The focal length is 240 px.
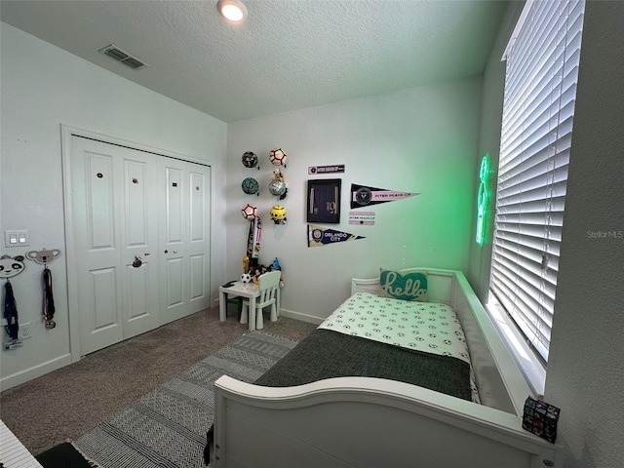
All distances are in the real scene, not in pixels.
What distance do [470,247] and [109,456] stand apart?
2.93m

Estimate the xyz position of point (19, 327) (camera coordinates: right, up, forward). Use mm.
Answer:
(-2175, -691, 1798)

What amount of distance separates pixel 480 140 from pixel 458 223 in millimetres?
740

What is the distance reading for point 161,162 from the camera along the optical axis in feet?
8.71

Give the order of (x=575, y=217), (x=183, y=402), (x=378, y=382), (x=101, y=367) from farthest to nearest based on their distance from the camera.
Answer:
(x=101, y=367)
(x=183, y=402)
(x=378, y=382)
(x=575, y=217)

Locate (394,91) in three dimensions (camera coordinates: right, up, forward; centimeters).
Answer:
(84, 145, 246)

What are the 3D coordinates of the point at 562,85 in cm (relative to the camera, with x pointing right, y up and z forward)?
(77, 46, 74)

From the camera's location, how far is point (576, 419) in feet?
1.62

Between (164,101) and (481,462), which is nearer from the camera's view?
(481,462)

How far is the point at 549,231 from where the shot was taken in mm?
767

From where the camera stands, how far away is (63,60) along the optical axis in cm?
194

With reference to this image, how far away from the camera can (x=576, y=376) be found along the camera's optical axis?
506 millimetres

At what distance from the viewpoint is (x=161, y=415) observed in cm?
156

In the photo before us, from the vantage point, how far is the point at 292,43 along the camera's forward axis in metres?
1.79

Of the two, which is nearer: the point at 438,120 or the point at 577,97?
the point at 577,97

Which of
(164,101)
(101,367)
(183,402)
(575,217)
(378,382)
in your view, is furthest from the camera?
(164,101)

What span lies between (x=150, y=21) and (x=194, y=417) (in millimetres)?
2629

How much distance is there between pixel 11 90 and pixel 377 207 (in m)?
3.06

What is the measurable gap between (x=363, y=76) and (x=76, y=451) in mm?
2922

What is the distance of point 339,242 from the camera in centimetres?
279

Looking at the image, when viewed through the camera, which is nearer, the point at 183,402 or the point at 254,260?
the point at 183,402

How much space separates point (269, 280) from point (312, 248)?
634mm

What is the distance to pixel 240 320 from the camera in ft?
9.58
